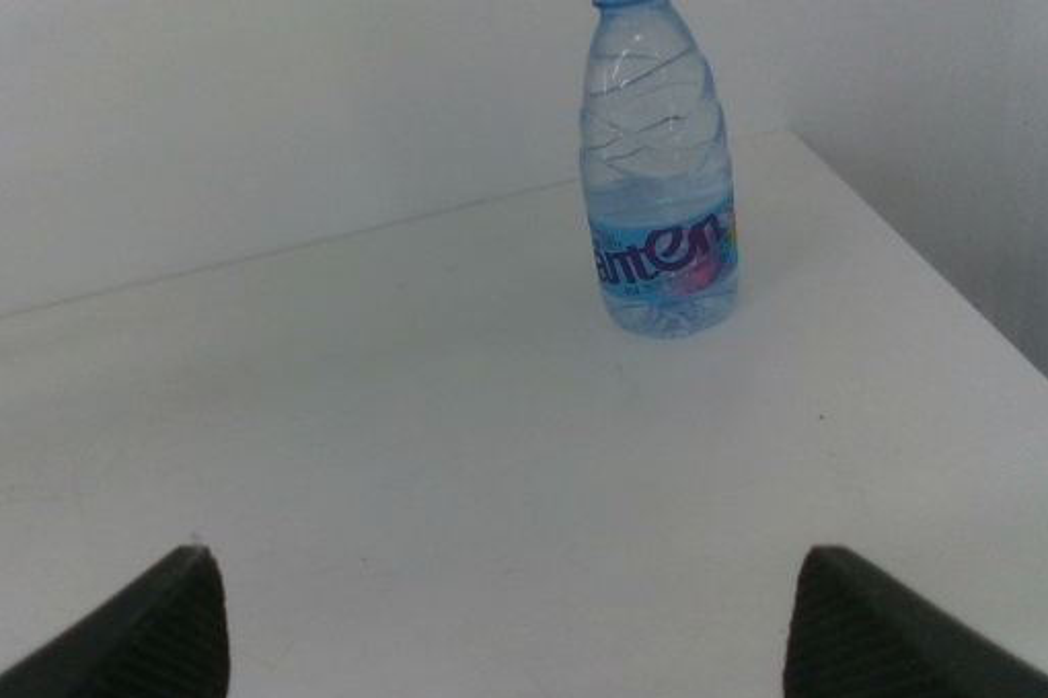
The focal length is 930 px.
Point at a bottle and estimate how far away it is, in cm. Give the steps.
Pixel: (656, 163)
Edges: (582, 172), (730, 161)
Span in pixels = sqrt((730 - 582)**2 + (172 - 161)**2) = 148 px
Actual span ~ 6.3 cm
Depth = focal length * actual span / span in pixels = 930 * 6.3 / 148 = 39.6 cm
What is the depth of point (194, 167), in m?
0.59
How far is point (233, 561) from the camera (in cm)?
37.2
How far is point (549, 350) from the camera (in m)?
0.45
